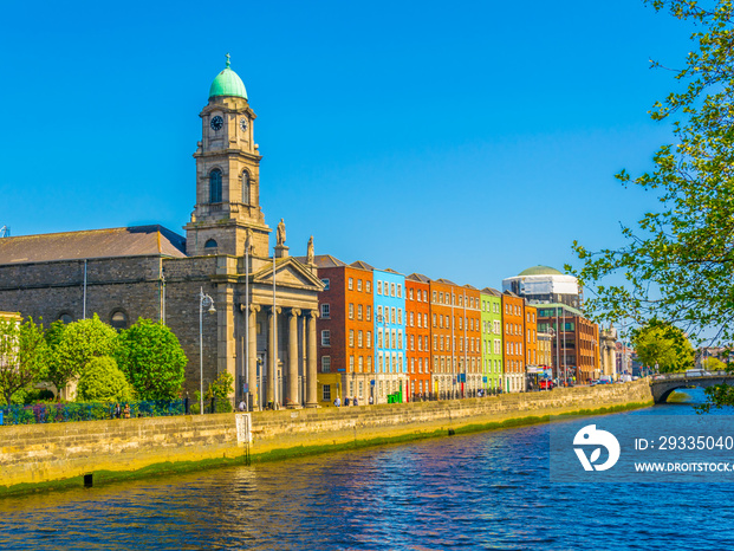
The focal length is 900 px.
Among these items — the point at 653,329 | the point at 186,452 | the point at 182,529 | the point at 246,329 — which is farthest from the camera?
the point at 246,329

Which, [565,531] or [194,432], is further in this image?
[194,432]

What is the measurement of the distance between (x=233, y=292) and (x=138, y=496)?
135 ft

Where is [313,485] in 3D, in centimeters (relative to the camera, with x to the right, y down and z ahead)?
(-248, 978, 4208)

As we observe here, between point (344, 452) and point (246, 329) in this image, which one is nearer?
point (344, 452)

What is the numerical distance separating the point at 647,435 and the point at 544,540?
4379 centimetres

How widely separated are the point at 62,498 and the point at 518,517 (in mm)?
18578

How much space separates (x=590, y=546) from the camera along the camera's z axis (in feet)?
93.8

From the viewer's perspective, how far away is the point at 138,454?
44449 mm

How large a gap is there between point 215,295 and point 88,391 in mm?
20884

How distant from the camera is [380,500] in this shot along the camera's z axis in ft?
124

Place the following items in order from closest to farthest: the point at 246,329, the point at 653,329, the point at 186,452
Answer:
the point at 653,329 → the point at 186,452 → the point at 246,329

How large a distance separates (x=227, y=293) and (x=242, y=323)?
3.13 m

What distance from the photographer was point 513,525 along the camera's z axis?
32181mm

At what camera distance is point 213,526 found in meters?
31.4

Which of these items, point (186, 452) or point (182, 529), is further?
point (186, 452)

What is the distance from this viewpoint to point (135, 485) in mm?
41826

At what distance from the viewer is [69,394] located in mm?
69208

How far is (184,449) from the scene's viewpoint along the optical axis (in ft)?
157

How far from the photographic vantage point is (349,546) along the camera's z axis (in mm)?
28388

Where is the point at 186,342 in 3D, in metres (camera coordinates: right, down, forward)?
(-15.71, 5.80, 78.37)

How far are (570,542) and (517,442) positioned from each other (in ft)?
123

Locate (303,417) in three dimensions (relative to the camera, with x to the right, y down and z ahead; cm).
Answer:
(-410, 914, 5795)
